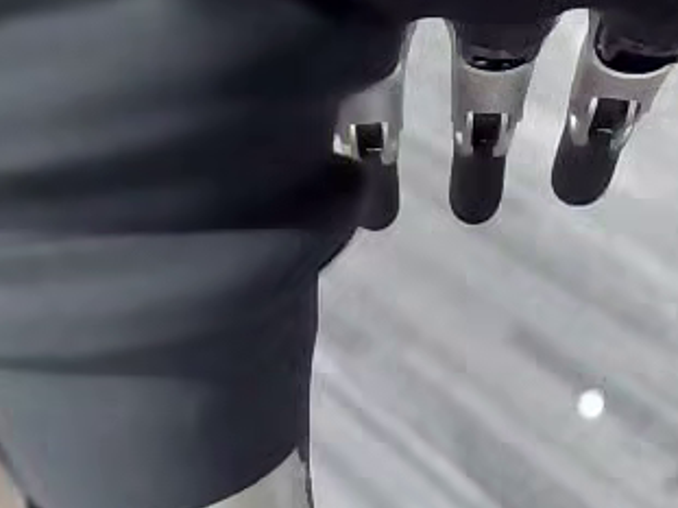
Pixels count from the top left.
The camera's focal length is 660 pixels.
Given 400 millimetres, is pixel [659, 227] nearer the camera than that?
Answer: No.
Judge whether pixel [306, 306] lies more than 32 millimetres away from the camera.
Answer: Yes.
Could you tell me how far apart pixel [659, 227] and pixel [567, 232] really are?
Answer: 87 millimetres.
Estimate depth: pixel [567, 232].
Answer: 679 millimetres.
